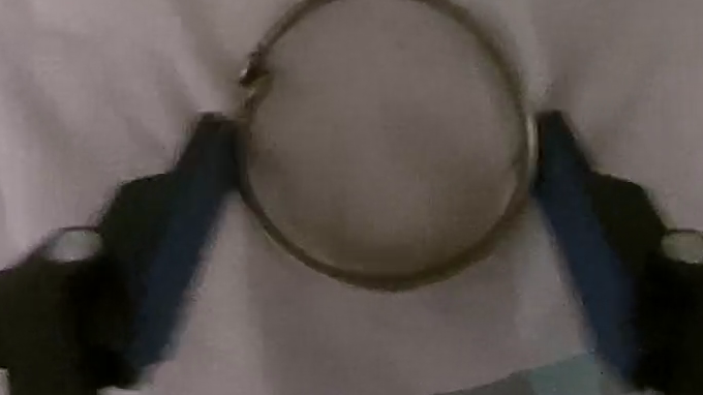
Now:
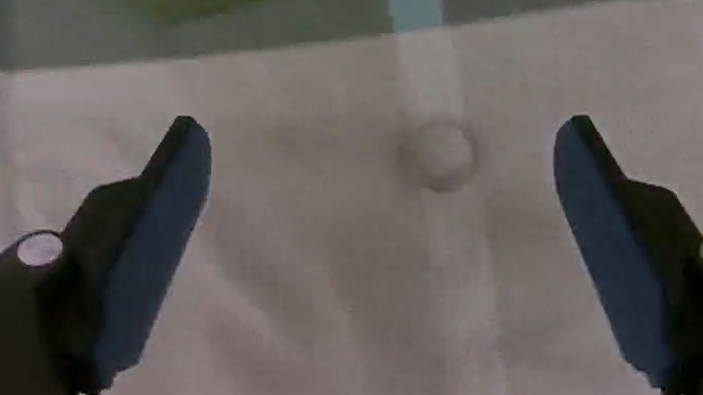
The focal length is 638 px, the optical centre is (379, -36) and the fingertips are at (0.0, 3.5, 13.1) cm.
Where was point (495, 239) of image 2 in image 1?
[539, 17]
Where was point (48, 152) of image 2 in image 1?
out of view
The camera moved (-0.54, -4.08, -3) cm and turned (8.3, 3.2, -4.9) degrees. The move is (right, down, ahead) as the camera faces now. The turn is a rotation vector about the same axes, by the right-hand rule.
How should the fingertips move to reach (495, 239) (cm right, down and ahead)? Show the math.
Same point in image 1: (539, 17)
Lens distortion: too large to triangulate
Depth by eye ≈ 15.6 cm
Right of the camera ≈ 3.1 cm
Down from the camera ≈ 7.3 cm
Offset = (right, down, depth) - fingertips = (3.1, 7.3, 15.6) - (0.0, 3.5, 13.1) = (3.1, 3.8, 2.5) cm
Between the fingers? no
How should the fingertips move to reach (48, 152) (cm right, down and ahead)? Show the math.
Same point in image 1: out of view, so can't triangulate
Depth by eye ≈ 15.8 cm
Right of the camera ≈ -9.4 cm
Down from the camera ≈ 5.4 cm
Offset = (right, down, depth) - fingertips = (-9.4, 5.4, 15.8) - (0.0, 3.5, 13.1) = (-9.4, 1.9, 2.7) cm
Between the fingers? no
